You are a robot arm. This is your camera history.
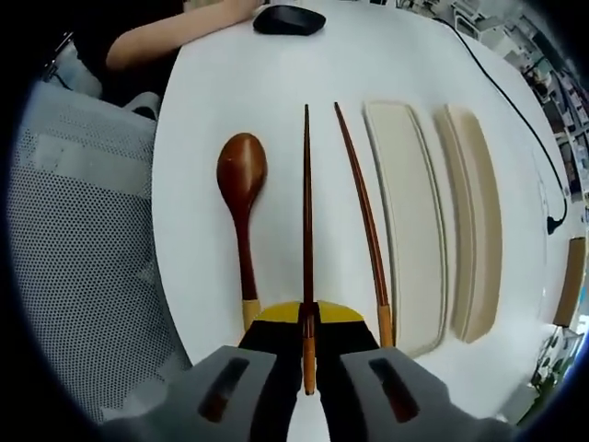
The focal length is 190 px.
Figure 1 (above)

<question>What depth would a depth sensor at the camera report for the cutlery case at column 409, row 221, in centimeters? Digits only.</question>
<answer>13.9</answer>
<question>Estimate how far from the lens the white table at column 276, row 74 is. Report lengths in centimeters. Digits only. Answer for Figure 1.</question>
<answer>16.0</answer>
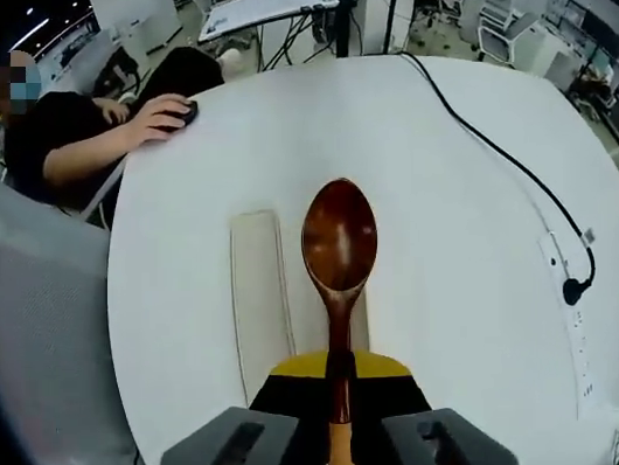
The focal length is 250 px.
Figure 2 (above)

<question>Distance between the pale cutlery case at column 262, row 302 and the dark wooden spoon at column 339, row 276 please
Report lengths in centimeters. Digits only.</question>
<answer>12.6</answer>
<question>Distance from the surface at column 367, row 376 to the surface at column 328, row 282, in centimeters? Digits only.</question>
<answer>5.4</answer>
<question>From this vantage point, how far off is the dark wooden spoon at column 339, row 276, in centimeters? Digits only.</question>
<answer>12.5</answer>
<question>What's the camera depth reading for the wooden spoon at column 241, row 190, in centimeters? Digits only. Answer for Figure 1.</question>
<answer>13.4</answer>
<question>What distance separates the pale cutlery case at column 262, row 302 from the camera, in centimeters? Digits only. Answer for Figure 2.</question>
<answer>22.7</answer>
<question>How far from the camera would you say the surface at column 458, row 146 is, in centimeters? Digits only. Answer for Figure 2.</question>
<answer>28.6</answer>
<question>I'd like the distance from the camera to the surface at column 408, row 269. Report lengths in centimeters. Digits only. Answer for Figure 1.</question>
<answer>13.4</answer>
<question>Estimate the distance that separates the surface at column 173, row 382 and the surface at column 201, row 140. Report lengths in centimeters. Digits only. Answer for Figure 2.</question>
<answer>32.8</answer>
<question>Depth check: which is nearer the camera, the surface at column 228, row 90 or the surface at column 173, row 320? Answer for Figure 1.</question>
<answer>surface at column 173, row 320</answer>
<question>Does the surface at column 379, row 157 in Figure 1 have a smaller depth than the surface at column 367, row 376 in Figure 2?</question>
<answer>no</answer>
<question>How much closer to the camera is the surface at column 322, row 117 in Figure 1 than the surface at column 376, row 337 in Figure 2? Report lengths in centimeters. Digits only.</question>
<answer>5.2</answer>
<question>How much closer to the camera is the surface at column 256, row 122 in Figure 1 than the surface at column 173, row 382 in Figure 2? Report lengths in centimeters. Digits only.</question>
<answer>4.7</answer>
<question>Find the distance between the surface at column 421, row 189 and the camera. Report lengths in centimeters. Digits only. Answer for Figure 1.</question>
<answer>14.2</answer>
